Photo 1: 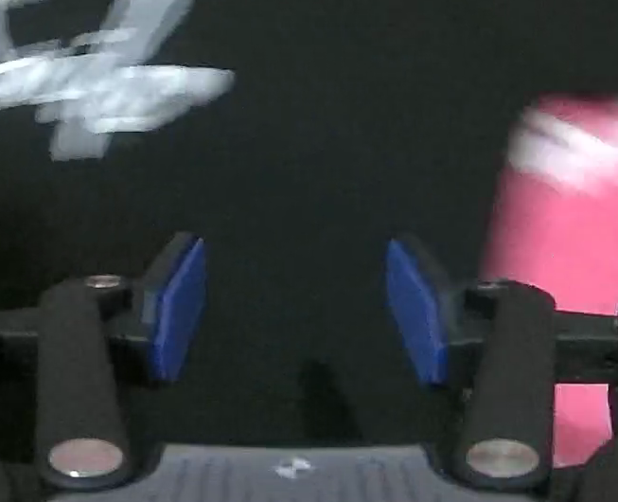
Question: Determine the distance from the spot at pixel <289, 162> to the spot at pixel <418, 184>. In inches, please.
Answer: About 2.1 in.

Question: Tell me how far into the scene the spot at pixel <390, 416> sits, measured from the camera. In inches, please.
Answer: About 9.5 in.

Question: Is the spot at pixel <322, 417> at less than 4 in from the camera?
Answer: No.

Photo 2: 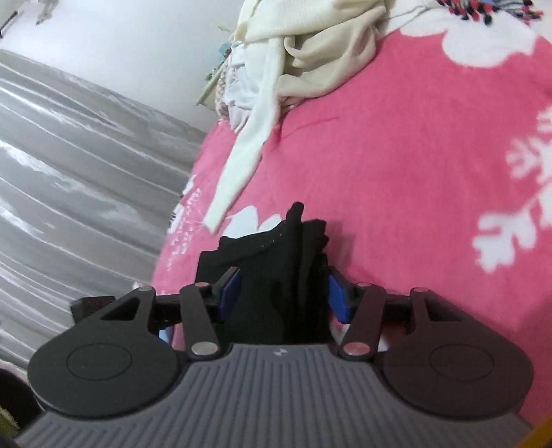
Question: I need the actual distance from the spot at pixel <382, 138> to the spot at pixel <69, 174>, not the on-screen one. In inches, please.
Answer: About 63.2 in.

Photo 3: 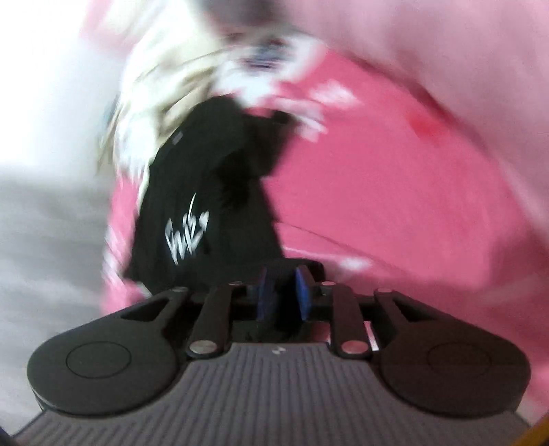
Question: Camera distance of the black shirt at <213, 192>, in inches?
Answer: About 11.9 in.

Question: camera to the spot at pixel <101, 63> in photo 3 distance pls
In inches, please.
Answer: About 44.1 in.

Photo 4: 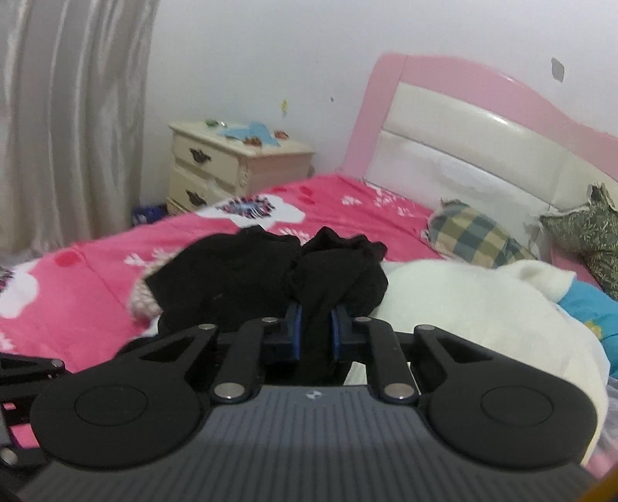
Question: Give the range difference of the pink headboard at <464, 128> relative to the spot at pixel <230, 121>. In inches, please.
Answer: About -22.1 in.

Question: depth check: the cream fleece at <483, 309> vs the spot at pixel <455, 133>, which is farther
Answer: The spot at pixel <455, 133>.

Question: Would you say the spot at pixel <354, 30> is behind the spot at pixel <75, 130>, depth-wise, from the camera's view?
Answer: Yes.

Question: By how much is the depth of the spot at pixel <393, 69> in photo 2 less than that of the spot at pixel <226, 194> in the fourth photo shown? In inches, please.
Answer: 34.2 in.

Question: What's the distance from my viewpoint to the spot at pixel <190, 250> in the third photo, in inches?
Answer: About 12.3 in.

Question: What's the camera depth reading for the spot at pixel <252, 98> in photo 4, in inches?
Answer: About 53.5 in.

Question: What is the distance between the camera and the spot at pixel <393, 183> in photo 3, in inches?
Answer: About 6.6 in.

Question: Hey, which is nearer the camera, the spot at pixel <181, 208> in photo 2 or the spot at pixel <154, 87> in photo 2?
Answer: The spot at pixel <181, 208> in photo 2.

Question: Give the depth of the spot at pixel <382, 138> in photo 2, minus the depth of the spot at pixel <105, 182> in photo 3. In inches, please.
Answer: -55.0 in.

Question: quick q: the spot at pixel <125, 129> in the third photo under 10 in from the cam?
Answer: No.

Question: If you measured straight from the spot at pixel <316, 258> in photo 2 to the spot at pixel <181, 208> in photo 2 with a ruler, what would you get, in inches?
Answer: About 23.2 in.

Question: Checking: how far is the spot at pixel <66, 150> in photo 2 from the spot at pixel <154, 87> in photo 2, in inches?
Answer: About 28.2 in.

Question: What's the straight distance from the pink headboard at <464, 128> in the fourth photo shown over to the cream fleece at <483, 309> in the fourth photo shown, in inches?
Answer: About 32.7 in.

